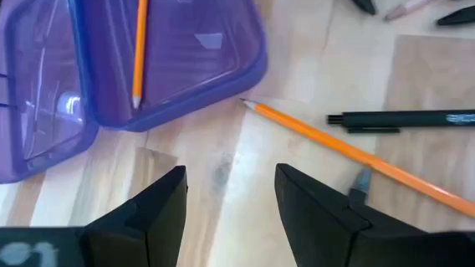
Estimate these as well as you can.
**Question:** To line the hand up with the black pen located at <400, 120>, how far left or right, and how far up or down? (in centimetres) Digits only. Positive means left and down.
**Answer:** -10.6, -0.5

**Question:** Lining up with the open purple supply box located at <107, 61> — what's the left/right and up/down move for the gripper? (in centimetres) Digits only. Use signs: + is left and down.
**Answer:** +10.1, -3.1

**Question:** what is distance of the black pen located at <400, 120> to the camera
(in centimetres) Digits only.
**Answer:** 16.3

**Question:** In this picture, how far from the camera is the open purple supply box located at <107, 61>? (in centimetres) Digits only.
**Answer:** 24.0

